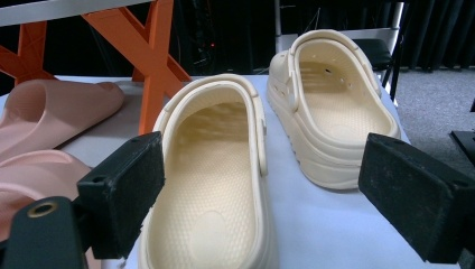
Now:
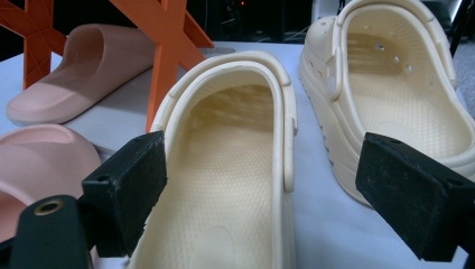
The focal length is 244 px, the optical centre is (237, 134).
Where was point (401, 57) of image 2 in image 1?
[344, 78]
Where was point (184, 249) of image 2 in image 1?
[184, 230]
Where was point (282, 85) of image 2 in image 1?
[252, 96]
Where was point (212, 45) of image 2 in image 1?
[190, 79]
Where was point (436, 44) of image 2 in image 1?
[362, 65]
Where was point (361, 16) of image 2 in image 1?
[308, 47]
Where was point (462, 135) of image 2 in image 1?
[386, 126]
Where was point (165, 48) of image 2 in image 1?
[152, 79]
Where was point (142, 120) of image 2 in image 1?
hidden
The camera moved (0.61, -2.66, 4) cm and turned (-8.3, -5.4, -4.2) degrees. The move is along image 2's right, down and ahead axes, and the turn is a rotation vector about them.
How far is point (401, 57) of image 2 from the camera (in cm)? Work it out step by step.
In image 1: (344, 78)
Lens distortion: small
Without the rotation = (344, 78) rotated by (8.3, 5.4, 4.2) degrees = (384, 45)
Disparity in x = 384 − 401 = -17 px
Pixels from centre = 384 − 237 = 147 px
Depth = (focal length × move right − pixels from centre × move ahead) ÷ disparity = (244 × 0.61 − 147 × 4) ÷ (-17) = (148.84 − 588) ÷ (-17) = -439.16 ÷ (-17) = 25.8 cm
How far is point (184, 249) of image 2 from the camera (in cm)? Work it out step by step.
In image 1: (184, 230)
Lens distortion: small
Without the rotation = (184, 230) rotated by (8.3, 5.4, 4.2) degrees = (204, 187)
Disparity in y = 187 − 249 = -62 px
Pixels from centre = 187 − 134 = 53 px
Depth = (focal length × move down − pixels from centre × move ahead) ÷ disparity = (244 × (-2.66) − 53 × 4) ÷ (-62) = (-649.04 − 212) ÷ (-62) = -861.04 ÷ (-62) = 13.9 cm
